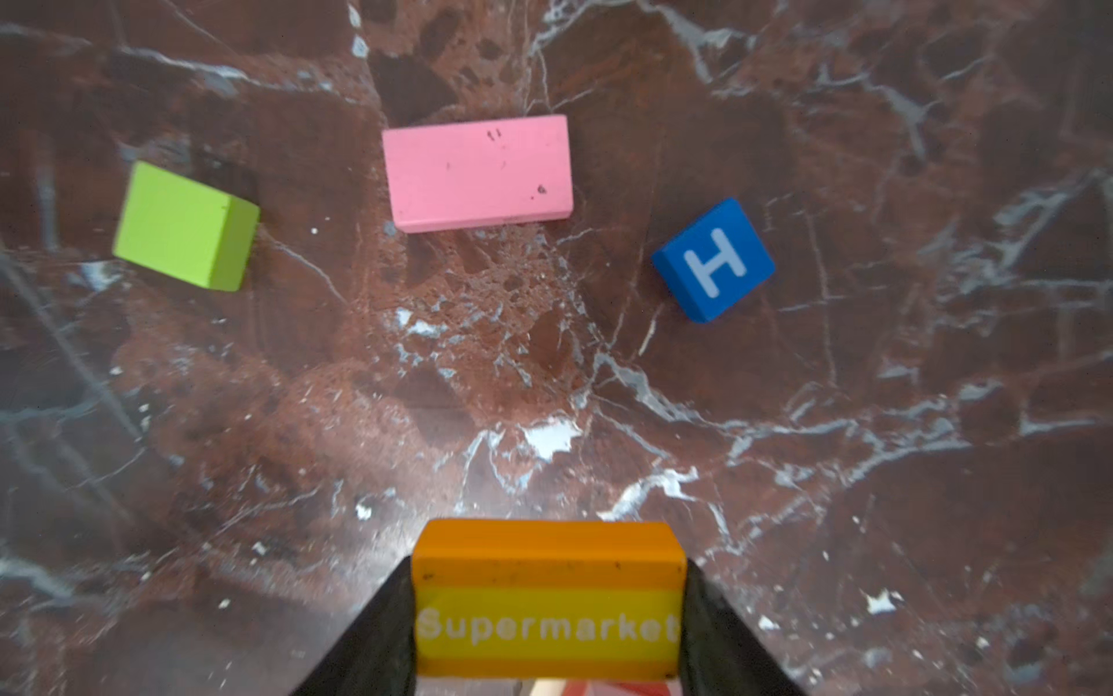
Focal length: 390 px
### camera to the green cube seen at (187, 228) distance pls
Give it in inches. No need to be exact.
5 in, roughly.

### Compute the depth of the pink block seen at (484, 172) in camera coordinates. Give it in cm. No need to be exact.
I'd estimate 13 cm.

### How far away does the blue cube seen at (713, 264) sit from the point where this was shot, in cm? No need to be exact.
Its depth is about 14 cm.

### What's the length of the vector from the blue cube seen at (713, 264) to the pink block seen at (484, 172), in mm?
Around 83 mm.

